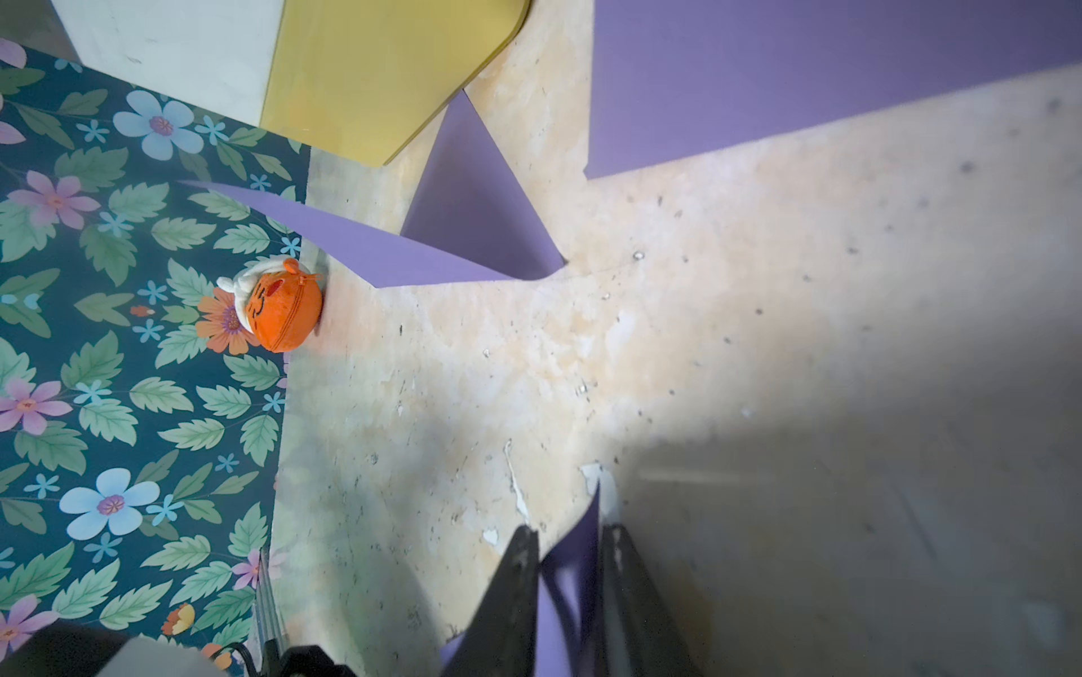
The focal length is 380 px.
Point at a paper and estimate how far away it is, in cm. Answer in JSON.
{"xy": [712, 74], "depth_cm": 9.5}
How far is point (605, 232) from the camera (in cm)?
11.7
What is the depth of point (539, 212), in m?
0.142
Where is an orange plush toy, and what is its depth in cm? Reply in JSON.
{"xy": [275, 290], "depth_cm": 39.9}
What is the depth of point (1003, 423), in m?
0.056
